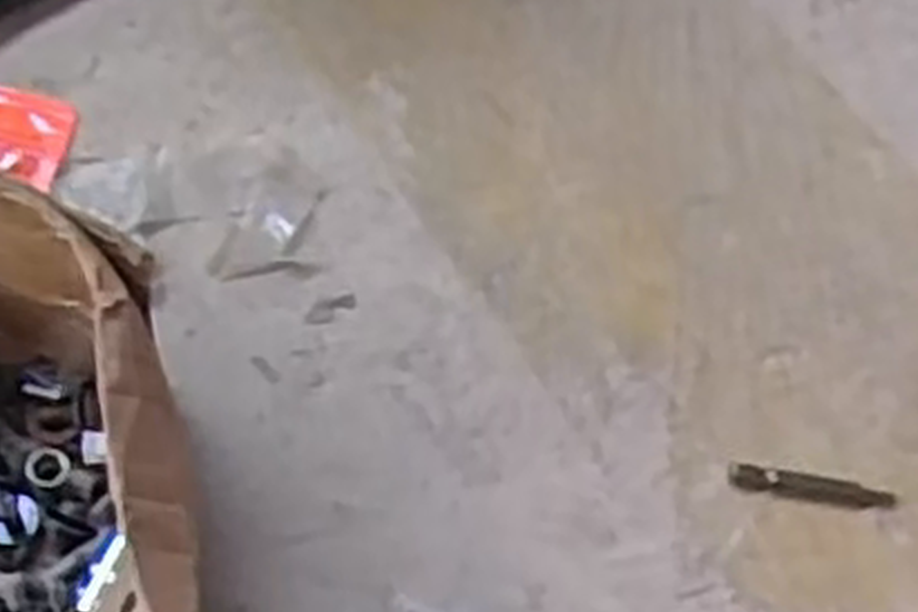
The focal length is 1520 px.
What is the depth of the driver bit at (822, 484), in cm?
45.4
